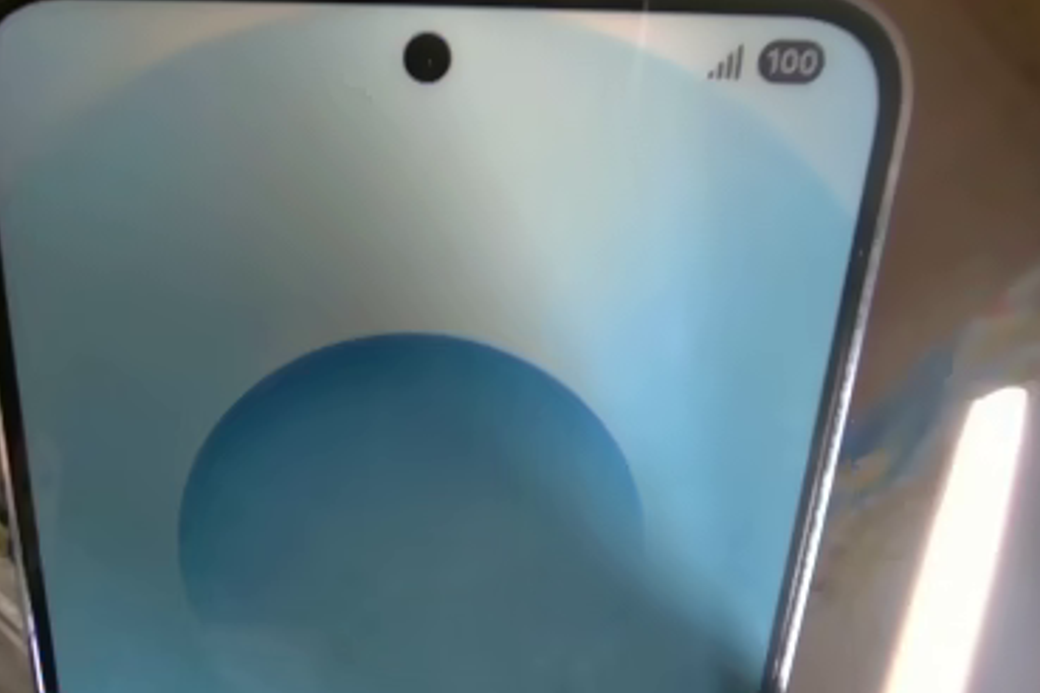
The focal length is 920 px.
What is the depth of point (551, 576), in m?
0.081
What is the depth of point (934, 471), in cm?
252.5
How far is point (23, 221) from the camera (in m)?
0.072
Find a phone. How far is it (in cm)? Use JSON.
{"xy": [429, 235], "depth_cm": 7.2}
